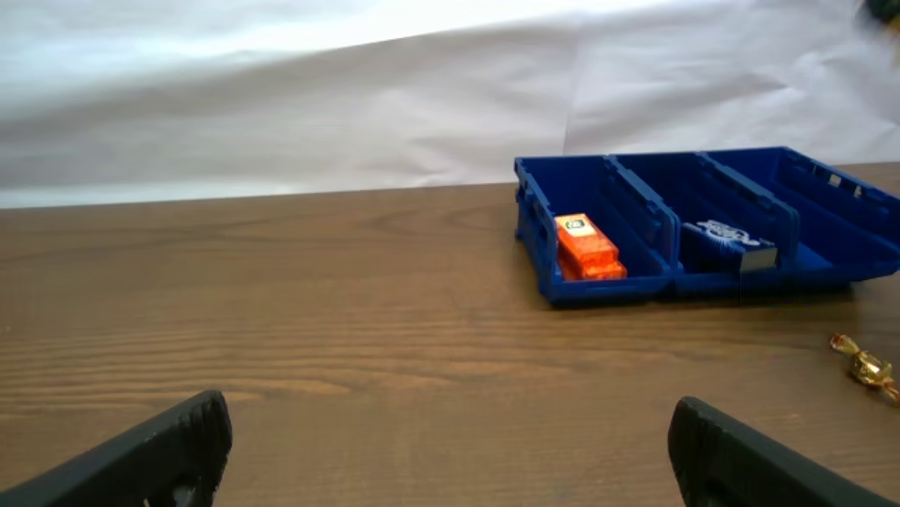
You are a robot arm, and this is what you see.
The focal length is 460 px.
The gold candy sits 308 mm from the camera.
Aligning the TCP with the gold candy requires a shift to the right.
